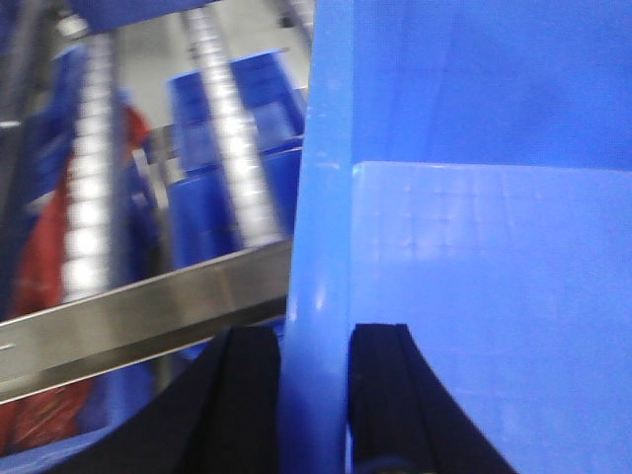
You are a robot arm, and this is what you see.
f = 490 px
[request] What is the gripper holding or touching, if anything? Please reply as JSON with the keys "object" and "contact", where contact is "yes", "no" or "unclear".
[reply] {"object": "blue plastic edge between the black fingers", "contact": "unclear"}
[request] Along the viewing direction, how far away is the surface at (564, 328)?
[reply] About 27.4 cm.
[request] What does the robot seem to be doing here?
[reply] Gripping or lining up with a blue plastic edge
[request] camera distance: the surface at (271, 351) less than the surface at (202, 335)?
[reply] yes
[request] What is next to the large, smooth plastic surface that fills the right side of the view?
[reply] A metal framework of silvery rails is next to it, on the left.
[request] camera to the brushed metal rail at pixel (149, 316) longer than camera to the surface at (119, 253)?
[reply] no
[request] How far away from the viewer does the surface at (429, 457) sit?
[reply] It's about 7.0 cm away.
